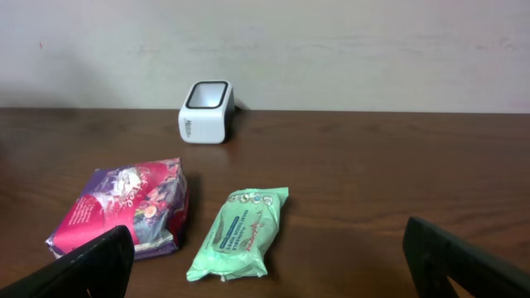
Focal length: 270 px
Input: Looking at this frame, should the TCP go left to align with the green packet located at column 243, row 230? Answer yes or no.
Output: yes
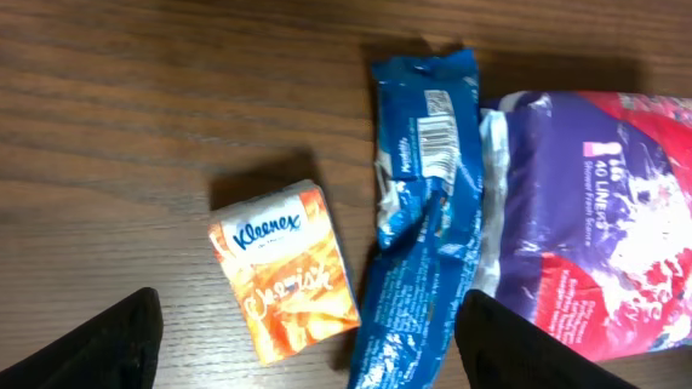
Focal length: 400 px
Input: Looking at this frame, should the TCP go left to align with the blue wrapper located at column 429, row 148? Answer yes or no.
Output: no
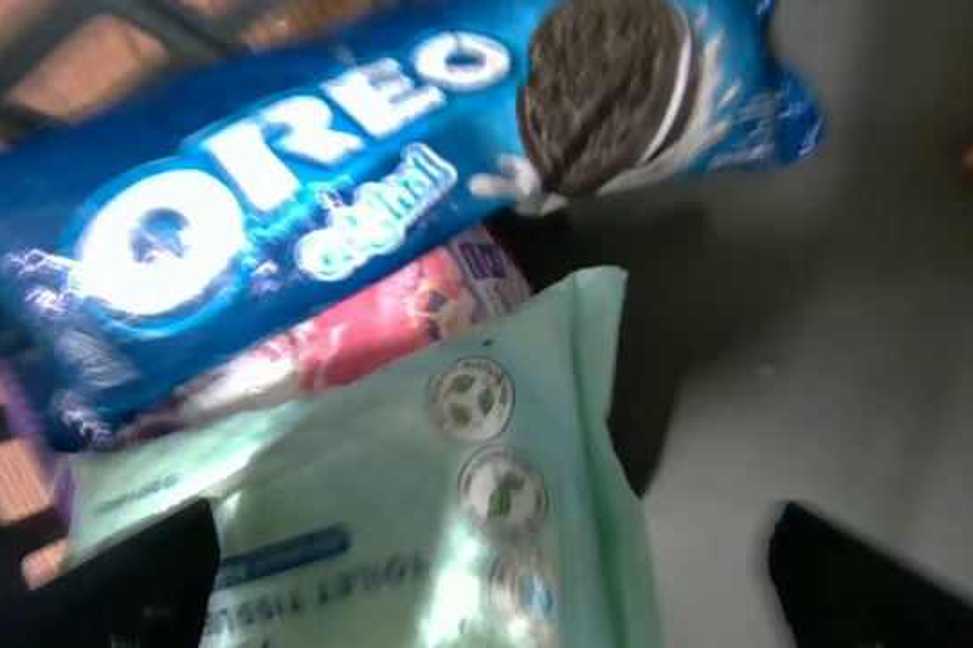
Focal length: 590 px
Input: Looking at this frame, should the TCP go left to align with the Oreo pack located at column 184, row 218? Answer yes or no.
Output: yes
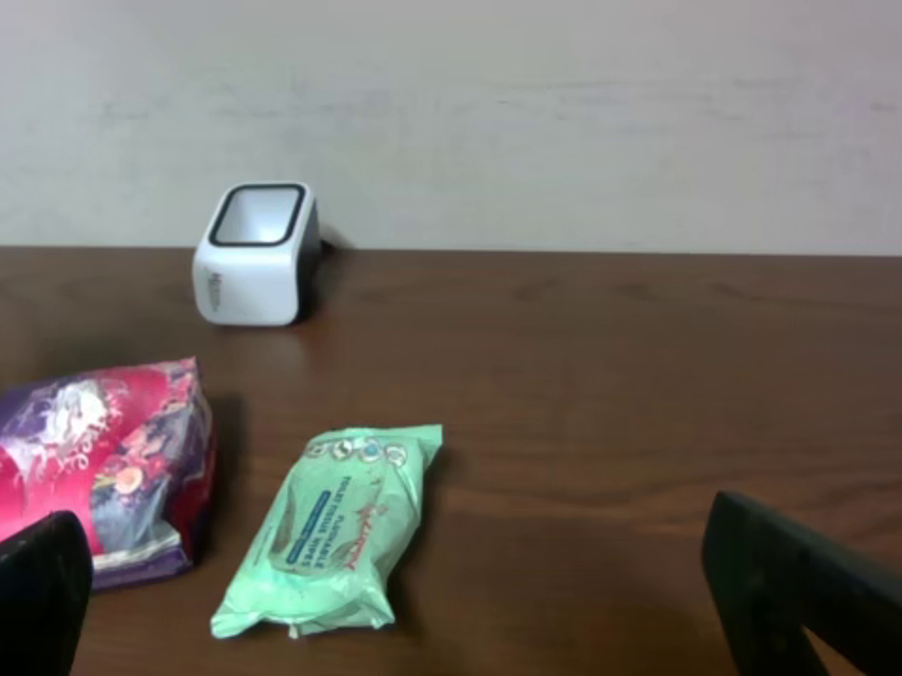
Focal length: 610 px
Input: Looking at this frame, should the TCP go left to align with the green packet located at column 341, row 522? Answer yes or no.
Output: yes
